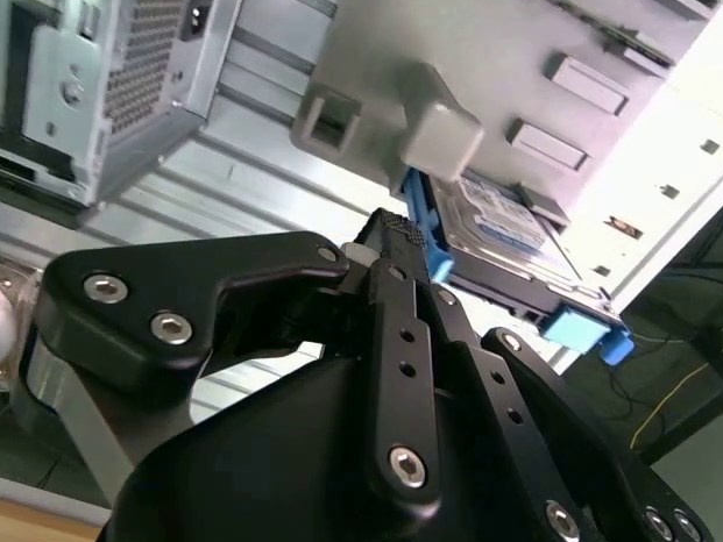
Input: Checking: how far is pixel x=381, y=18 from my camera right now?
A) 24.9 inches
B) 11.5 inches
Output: B
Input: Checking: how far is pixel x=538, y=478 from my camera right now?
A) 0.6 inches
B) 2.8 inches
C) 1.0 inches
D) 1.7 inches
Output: B
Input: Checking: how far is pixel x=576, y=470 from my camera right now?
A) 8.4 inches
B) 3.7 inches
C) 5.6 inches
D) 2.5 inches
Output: B
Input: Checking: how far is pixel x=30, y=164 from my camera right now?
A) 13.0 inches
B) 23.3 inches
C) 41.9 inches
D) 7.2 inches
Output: D
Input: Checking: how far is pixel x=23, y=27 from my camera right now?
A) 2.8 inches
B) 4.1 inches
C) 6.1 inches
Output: C
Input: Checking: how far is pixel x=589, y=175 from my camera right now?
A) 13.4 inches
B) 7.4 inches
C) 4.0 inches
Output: A
